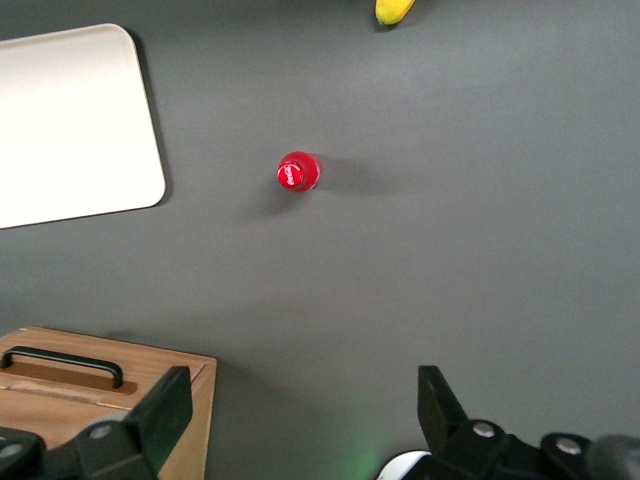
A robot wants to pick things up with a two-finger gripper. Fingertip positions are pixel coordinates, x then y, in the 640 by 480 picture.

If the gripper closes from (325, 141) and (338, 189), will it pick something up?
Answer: No

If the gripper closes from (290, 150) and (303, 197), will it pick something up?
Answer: Yes

